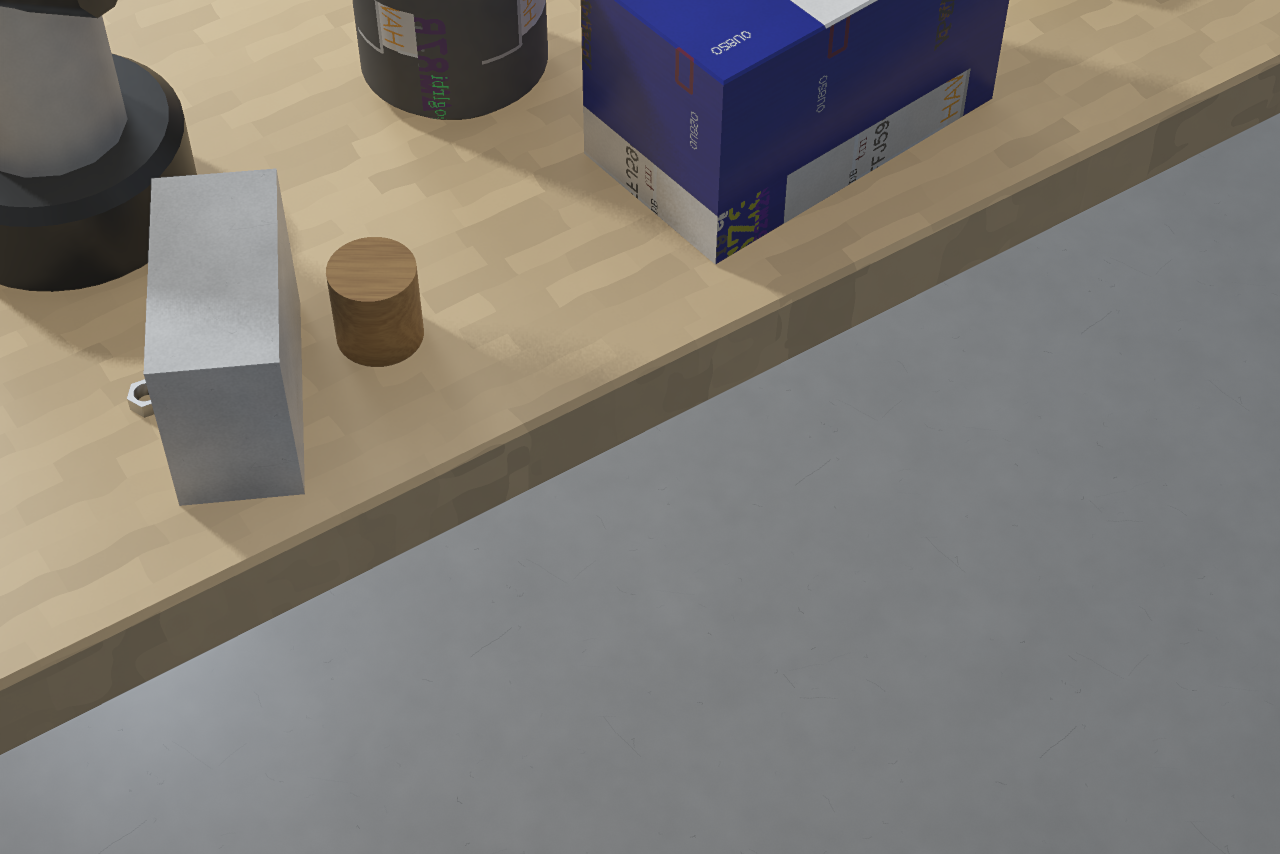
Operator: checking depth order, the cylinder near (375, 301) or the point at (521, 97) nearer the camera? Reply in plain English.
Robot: That's the cylinder near (375, 301).
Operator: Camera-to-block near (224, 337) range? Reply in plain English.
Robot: Estimated at 54.1 centimeters.
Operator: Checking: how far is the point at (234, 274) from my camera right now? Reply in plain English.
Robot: Looks like 55.6 centimeters.
